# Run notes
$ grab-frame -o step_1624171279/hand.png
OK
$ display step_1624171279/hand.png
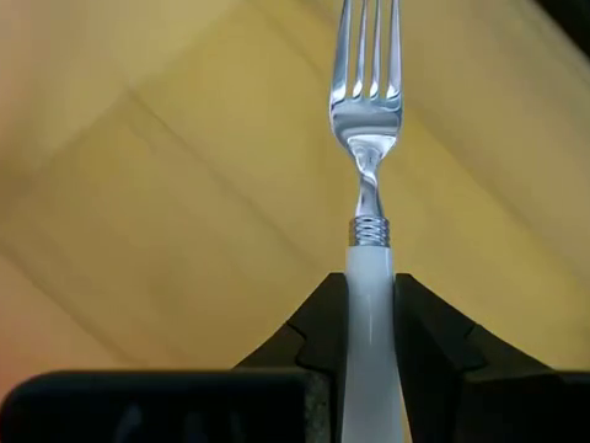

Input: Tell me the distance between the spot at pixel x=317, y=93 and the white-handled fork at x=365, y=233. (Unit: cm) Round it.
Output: 9 centimetres
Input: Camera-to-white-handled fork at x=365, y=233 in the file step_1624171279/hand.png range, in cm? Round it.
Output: 9 centimetres
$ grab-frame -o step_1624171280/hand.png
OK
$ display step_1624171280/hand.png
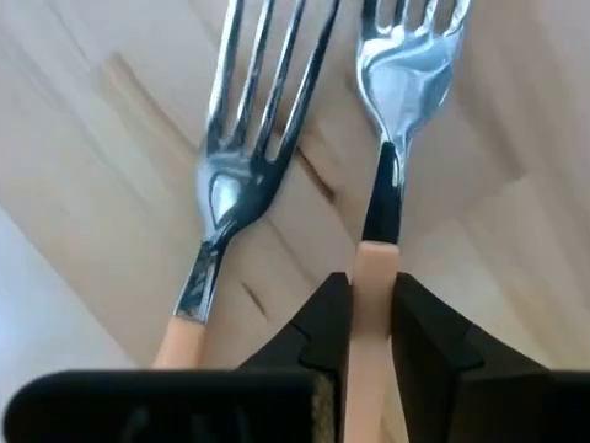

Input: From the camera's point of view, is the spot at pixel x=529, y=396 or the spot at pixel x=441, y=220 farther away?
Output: The spot at pixel x=441, y=220
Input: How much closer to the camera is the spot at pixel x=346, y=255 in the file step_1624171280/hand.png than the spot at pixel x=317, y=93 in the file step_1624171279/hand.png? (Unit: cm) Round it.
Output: 5 centimetres
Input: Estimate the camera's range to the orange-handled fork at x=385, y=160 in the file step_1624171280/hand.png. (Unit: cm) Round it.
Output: 10 centimetres
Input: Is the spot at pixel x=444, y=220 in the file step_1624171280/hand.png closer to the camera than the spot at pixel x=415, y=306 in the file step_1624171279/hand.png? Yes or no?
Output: No
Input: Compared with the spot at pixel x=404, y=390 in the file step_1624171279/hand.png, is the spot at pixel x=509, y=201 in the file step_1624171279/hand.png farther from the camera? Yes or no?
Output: Yes
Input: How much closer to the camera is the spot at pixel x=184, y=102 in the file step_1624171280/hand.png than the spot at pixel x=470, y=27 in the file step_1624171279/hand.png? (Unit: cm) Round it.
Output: 8 centimetres
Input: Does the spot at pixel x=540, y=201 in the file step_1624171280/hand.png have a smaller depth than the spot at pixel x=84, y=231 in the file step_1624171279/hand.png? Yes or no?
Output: Yes
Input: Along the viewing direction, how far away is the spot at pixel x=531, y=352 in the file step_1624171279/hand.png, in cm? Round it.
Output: 16 centimetres
